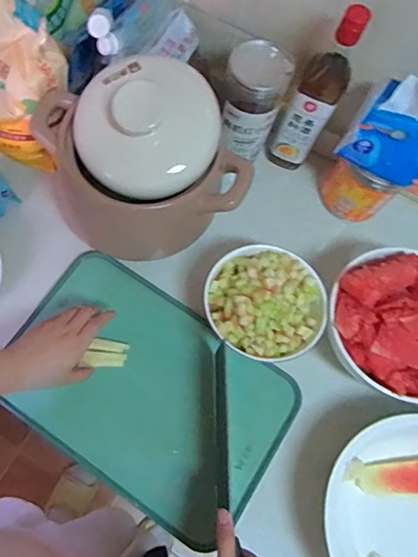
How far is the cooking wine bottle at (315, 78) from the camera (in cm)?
64.1
